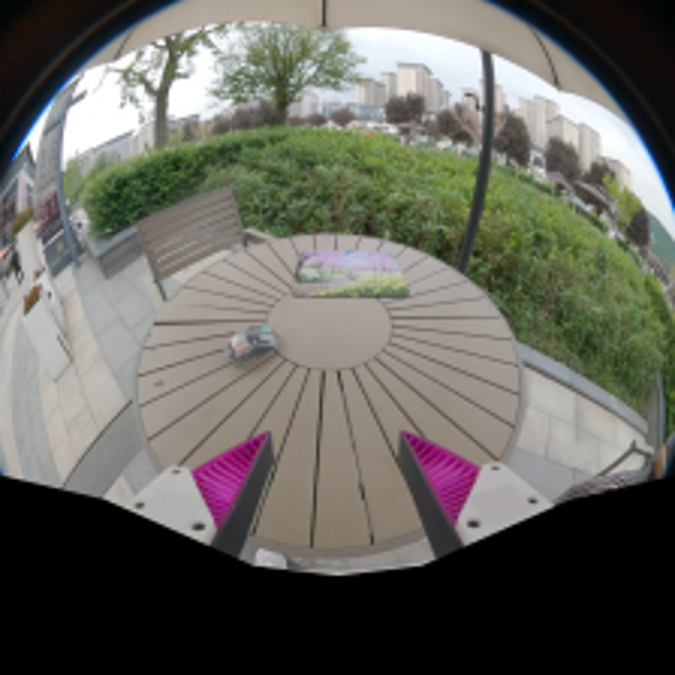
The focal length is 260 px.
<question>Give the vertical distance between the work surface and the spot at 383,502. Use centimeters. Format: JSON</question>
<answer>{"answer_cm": 0.0}</answer>
